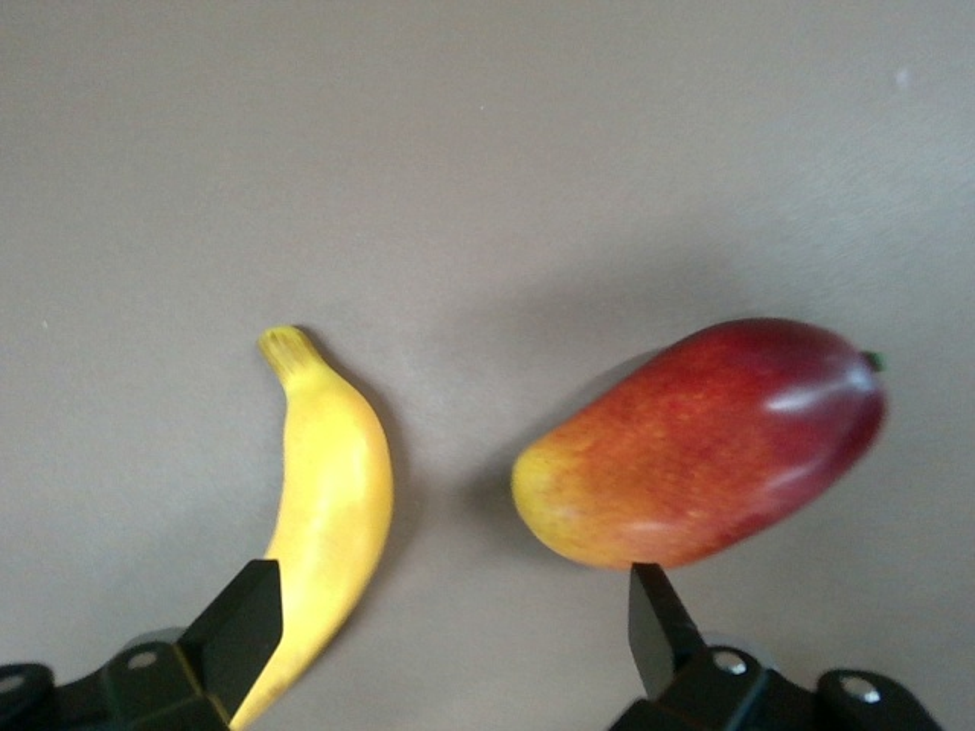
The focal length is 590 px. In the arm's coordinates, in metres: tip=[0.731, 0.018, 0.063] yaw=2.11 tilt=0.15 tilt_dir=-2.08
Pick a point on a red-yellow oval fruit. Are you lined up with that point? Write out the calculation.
Red-yellow oval fruit: at (753, 411)
Where the gripper would land: (480, 537)
Gap right in the image ≈ 0.086 m
Gap up in the image ≈ 0.049 m
Image right, in the arm's axes = (cos(yaw), sin(yaw)) = (cos(2.11), sin(2.11)) = (-0.513, 0.858)
Image up, in the arm's axes = (-sin(yaw), cos(yaw)) = (-0.858, -0.513)
Move = gap right × image right + gap up × image up = 0.086 × (-0.513, 0.858) + 0.049 × (-0.858, -0.513) = (-0.086, 0.049) m
New position = tip + move = (0.731, 0.018) + (-0.086, 0.049) = (0.645, 0.067) m
Distance to move = √((-0.086)² + 0.049²) = 0.099 m
Lined up (within 0.02 m)? 0.099 ≥ 0.02, so no
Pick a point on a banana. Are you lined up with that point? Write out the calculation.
Banana: at (337, 494)
Where the gripper would land: (480, 537)
Gap right in the image ≈ -0.045 m
Gap up in the image ≈ 0.022 m
Image right, in the arm's axes = (cos(yaw), sin(yaw)) = (cos(2.11), sin(2.11)) = (-0.513, 0.858)
Image up, in the arm's axes = (-sin(yaw), cos(yaw)) = (-0.858, -0.513)
Move = gap right × image right + gap up × image up = -0.045 × (-0.513, 0.858) + 0.022 × (-0.858, -0.513) = (0.004, -0.050) m
New position = tip + move = (0.731, 0.018) + (0.004, -0.050) = (0.735, -0.032) m
Distance to move = √(0.004² + (-0.050)²) = 0.050 m
Lined up (within 0.02 m)? 0.050 ≥ 0.02, so no
